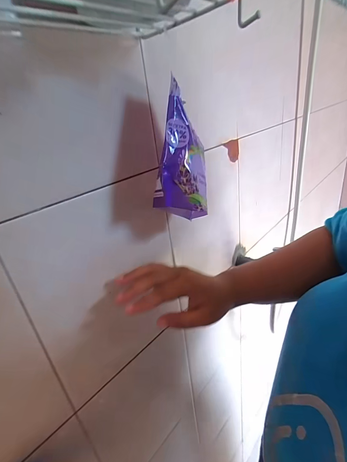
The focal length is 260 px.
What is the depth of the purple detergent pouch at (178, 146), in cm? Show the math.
Opposite edges: (172, 75), (154, 207)
Physical span ≈ 14.7 cm
Apparent span = √((172 - 154)² + (207 - 75)²) = 133 px
Distance = focal length × physical span / apparent span = 260 × 14.7 / 133 = 28.7 cm
